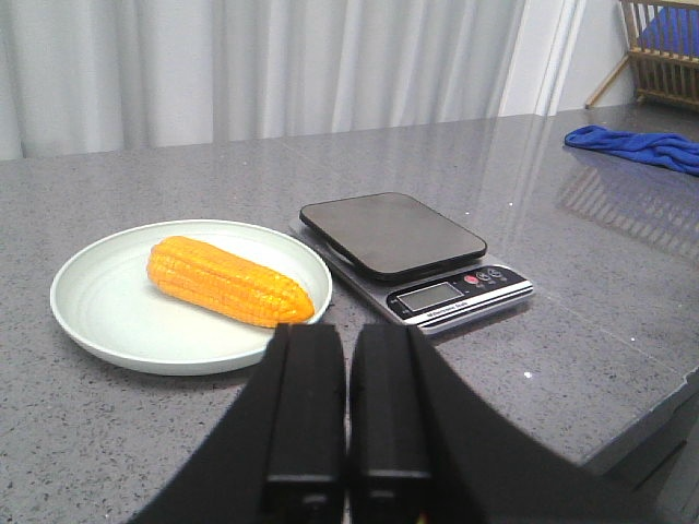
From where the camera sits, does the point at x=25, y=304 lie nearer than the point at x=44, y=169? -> yes
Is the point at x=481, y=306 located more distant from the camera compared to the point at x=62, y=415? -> yes
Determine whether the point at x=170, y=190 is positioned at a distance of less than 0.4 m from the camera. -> no
